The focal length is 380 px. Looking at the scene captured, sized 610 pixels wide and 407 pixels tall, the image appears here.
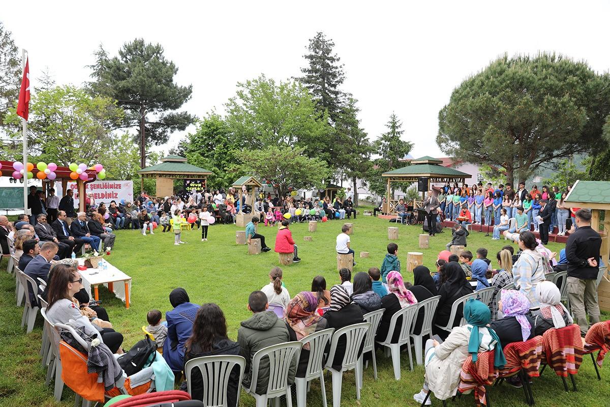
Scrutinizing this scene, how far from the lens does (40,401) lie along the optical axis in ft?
12.8

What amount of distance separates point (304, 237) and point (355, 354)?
1073cm

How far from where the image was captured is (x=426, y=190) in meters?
21.6

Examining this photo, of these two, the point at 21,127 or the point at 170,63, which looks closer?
the point at 21,127

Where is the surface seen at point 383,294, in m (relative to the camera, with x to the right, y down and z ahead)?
(1.09, 1.27, 5.30)

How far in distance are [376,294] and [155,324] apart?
8.46 ft

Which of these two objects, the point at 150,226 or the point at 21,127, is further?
the point at 21,127

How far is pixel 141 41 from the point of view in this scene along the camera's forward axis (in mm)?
35969

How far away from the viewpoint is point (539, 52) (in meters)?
23.9

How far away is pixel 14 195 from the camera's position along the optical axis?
1820 centimetres

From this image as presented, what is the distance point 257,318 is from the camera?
12.0 feet

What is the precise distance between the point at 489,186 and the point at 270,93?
2023 centimetres

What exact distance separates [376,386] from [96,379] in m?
2.88

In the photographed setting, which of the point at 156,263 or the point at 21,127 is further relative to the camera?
the point at 21,127

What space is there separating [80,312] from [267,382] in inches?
80.0

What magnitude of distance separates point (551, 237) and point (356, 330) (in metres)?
13.2

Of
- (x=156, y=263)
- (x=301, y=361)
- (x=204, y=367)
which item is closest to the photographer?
(x=204, y=367)

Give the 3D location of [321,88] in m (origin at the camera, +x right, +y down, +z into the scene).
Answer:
(1.54, -10.76, 35.53)

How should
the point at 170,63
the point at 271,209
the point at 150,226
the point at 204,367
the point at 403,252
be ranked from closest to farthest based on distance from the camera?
the point at 204,367 < the point at 403,252 < the point at 150,226 < the point at 271,209 < the point at 170,63

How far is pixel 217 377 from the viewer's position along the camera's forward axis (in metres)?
3.23

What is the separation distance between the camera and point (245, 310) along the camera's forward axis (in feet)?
22.1

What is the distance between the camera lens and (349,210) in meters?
23.0

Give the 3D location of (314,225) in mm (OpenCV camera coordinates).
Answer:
(446, 995, 17109)
